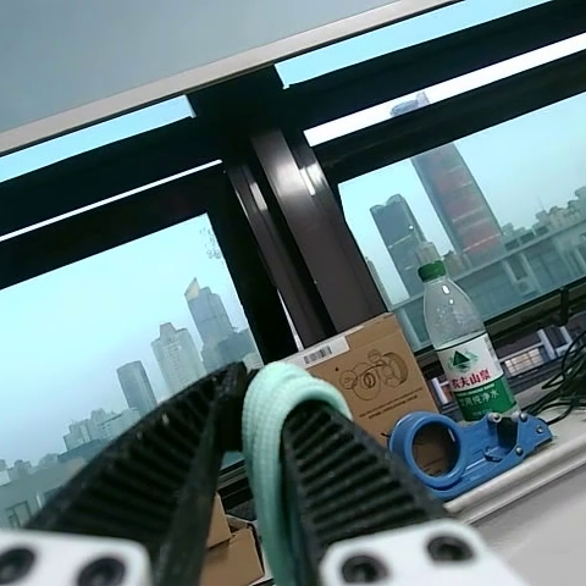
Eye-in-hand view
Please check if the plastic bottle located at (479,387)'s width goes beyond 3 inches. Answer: nope
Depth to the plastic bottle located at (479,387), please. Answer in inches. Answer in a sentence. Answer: The camera sees the plastic bottle located at (479,387) at a depth of 17.3 inches.
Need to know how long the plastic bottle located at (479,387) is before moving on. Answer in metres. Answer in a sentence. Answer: The estimated length of the plastic bottle located at (479,387) is 0.131 metres.
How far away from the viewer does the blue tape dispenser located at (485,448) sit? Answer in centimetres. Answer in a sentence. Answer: Along the camera's viewing axis, the blue tape dispenser located at (485,448) is 41.3 centimetres out.
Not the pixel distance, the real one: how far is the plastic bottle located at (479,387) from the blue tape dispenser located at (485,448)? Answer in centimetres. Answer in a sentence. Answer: The distance of the plastic bottle located at (479,387) from the blue tape dispenser located at (485,448) is about 4.8 centimetres.
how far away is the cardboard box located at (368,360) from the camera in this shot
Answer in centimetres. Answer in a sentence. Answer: The camera is separated from the cardboard box located at (368,360) by 44.4 centimetres.
